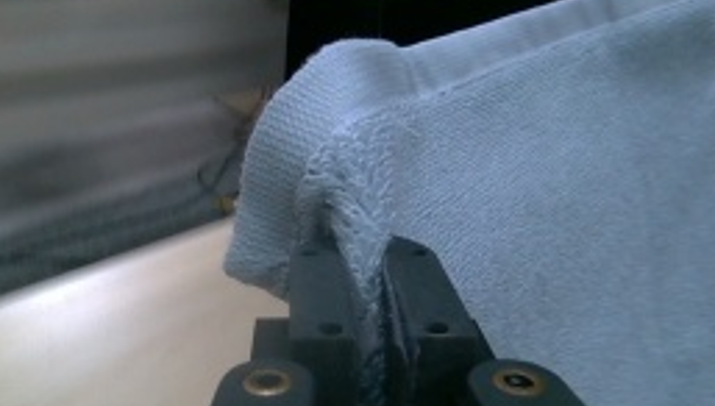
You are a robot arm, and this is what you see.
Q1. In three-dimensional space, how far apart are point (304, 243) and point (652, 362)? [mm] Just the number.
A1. 159

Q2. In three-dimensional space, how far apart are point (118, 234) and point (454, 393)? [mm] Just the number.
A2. 1631

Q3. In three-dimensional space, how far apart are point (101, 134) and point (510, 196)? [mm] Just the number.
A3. 1698

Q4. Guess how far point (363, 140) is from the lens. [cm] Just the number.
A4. 11.0

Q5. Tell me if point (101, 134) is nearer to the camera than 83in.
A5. yes

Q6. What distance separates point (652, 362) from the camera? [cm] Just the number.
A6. 21.3

